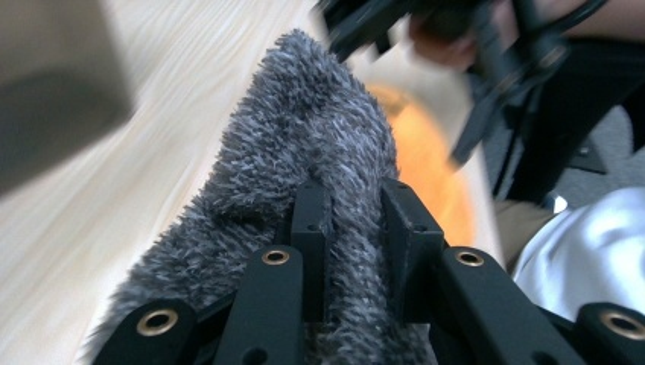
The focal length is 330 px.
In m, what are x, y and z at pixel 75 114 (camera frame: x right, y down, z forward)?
(-0.187, -0.051, 0.248)

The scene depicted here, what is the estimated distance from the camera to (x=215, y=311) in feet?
0.226

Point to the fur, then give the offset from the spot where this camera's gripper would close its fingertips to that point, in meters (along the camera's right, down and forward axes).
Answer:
(305, 143), offset (-0.015, -0.020, -0.005)

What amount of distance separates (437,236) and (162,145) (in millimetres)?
244

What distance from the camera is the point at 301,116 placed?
0.376 feet

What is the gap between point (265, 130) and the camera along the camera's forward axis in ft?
0.354

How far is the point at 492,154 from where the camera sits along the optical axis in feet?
4.203

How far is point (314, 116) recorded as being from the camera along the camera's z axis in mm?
114

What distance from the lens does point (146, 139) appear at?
263mm

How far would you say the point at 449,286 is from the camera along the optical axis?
0.067m

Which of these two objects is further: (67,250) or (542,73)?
(67,250)

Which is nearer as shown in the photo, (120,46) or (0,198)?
(0,198)

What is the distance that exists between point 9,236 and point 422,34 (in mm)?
295

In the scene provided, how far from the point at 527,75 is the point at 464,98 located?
18.2 cm

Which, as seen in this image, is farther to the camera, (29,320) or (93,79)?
(93,79)

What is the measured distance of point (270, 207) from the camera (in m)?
0.101

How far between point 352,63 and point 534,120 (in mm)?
269

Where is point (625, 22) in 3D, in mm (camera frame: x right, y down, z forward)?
(274, -145, 298)
